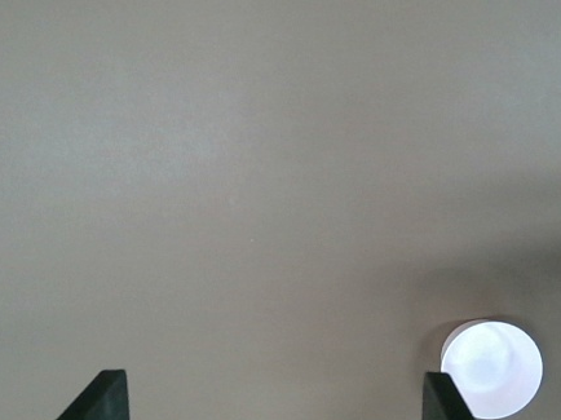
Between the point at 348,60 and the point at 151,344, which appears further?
the point at 151,344

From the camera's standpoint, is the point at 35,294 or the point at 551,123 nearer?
the point at 551,123

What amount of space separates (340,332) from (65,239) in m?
0.36

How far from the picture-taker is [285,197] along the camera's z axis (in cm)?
61.1

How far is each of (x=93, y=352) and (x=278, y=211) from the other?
298 mm

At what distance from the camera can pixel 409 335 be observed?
618 mm

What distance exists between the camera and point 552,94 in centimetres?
57.7

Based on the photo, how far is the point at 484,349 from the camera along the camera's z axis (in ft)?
1.98

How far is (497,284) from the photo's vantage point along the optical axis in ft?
1.98

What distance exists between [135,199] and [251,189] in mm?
144

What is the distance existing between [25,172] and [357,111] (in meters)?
0.41

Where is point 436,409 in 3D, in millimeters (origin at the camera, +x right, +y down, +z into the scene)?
(42, 54, 132)

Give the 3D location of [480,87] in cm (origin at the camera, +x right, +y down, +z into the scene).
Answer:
(23.7, -14.6, 58.2)

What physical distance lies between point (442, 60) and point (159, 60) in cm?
33.6

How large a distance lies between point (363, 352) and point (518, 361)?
0.19 metres

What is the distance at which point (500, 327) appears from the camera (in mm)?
583

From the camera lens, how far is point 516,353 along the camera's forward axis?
592mm

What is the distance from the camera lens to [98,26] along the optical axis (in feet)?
1.98

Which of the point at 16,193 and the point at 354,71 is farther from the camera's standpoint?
the point at 16,193

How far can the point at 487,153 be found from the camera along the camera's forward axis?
0.59m

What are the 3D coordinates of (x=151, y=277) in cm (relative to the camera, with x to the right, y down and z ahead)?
(-15.9, 8.4, 63.2)
